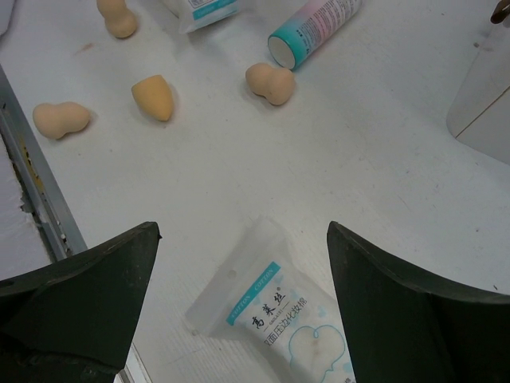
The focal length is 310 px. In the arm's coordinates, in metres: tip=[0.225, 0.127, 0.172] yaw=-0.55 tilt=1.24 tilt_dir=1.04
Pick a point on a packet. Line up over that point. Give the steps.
Packet: at (257, 301)
Going straight down, the gripper lands at: (258, 266)
Offset right in the picture ~ 0.000 m
Offset up in the picture ~ -0.028 m
Picture right, in the arm's axes = (cos(yaw), sin(yaw)) = (cos(-0.55), sin(-0.55)) = (0.853, -0.523)
Picture up, in the arm's axes = (-sin(yaw), cos(yaw)) = (0.523, 0.853)
Move = offset right * picture right + offset up * picture up = 0.000 * (0.853, -0.523) + (-0.028) * (0.523, 0.853) = (-0.015, -0.024) m
New position = tip + move = (0.225, 0.127) + (-0.015, -0.024) = (0.210, 0.103) m
Length of the move = sqrt((-0.015)**2 + (-0.024)**2) = 0.028 m
Lined up before the move (within 0.02 m)? 0.028 >= 0.02, so no
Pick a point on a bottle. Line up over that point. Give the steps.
Bottle: at (315, 21)
Going straight down, the gripper lands at: (258, 266)
Offset right in the picture ~ 0.062 m
Offset up in the picture ~ 0.254 m
Picture right, in the arm's axes = (cos(yaw), sin(yaw)) = (cos(-0.55), sin(-0.55)) = (0.853, -0.523)
Picture up, in the arm's axes = (-sin(yaw), cos(yaw)) = (0.523, 0.853)
Move = offset right * picture right + offset up * picture up = 0.062 * (0.853, -0.523) + 0.254 * (0.523, 0.853) = (0.186, 0.184) m
New position = tip + move = (0.225, 0.127) + (0.186, 0.184) = (0.411, 0.311) m
Length of the move = sqrt(0.186**2 + 0.184**2) = 0.262 m
Lined up before the move (within 0.02 m)? 0.262 >= 0.02, so no
